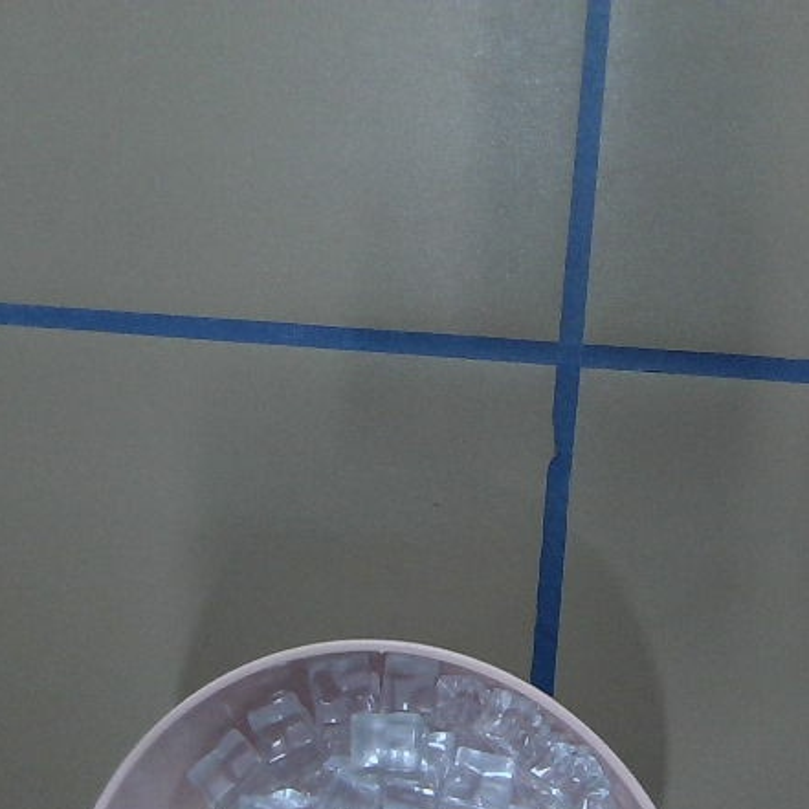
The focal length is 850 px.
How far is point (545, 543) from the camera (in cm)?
35.9
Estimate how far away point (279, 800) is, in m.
0.31
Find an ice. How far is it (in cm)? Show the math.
Pixel: (386, 738)
Opposite edges: (351, 742), (422, 742)
Span in the image = 422 - 351 = 71 px
Actual span ~ 2.5 cm
Depth = focal length * actual span / span in the image = 850 * 2.5 / 71 = 29.9 cm
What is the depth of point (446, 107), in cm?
37.4
